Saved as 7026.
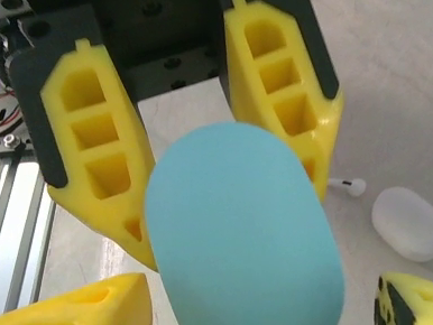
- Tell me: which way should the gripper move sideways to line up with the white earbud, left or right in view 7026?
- right
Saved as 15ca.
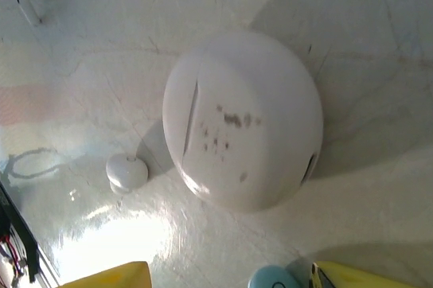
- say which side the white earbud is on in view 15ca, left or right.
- left
